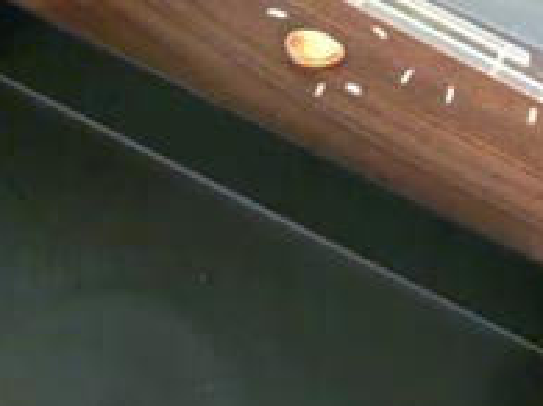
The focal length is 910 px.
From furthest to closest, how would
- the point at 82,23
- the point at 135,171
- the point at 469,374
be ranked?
the point at 82,23
the point at 135,171
the point at 469,374

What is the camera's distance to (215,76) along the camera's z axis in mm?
333

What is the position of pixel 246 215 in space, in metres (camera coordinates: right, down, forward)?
(-0.007, 0.004, 0.306)

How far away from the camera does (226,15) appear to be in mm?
344

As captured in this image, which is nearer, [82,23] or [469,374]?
[469,374]

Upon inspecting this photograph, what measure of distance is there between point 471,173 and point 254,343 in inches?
3.74

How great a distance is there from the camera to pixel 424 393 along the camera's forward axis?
0.276 meters

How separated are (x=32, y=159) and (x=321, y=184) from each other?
10.1 centimetres

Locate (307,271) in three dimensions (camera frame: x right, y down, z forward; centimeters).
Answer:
(1.3, 2.2, 29.6)

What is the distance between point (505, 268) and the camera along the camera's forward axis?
0.261 m

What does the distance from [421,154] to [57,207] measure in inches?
4.81

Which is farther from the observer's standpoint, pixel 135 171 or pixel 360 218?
pixel 135 171

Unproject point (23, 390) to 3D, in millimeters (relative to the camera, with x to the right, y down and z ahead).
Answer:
(-73, 57, 287)

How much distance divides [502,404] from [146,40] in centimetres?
18.0

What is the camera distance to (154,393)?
284 mm

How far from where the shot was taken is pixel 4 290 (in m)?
0.301

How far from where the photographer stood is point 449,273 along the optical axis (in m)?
0.277

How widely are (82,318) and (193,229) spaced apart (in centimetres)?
4.4

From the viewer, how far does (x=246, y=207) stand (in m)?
0.307

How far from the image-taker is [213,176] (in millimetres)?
309

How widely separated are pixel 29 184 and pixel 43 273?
0.032 m

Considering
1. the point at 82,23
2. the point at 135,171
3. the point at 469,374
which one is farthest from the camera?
the point at 82,23
